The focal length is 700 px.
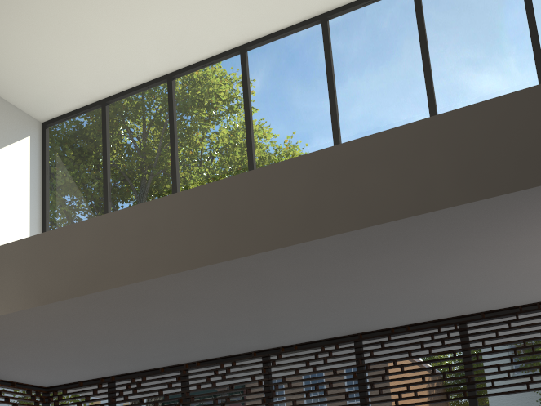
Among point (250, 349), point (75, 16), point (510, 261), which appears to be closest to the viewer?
point (510, 261)

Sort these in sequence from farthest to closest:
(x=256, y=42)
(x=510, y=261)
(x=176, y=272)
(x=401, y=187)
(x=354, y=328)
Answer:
(x=256, y=42) > (x=354, y=328) > (x=510, y=261) > (x=176, y=272) > (x=401, y=187)

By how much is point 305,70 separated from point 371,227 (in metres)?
3.66

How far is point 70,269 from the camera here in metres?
4.45

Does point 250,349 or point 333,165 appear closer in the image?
point 333,165

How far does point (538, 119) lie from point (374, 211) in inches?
33.7

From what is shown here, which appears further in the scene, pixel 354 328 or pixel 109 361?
pixel 109 361

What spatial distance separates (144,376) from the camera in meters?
6.60

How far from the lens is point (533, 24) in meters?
6.20

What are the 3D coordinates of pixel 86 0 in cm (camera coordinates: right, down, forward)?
(-165, -177, 672)

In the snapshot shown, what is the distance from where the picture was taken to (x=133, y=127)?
308 inches

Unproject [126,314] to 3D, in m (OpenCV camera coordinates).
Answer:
(-1.00, 0.77, 4.81)

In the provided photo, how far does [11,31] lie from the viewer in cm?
699

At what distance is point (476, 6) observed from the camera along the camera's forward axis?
651 centimetres

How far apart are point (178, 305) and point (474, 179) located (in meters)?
2.14

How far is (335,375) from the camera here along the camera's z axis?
228 inches

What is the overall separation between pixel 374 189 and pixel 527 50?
3112 millimetres

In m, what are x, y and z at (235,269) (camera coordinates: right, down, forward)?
(-0.20, 0.38, 4.10)

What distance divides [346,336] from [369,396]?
552 millimetres

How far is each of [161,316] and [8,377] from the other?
8.12 ft

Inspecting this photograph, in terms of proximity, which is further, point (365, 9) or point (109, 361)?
point (365, 9)

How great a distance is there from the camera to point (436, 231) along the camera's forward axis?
12.5ft

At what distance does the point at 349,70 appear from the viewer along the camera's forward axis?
6.86 metres
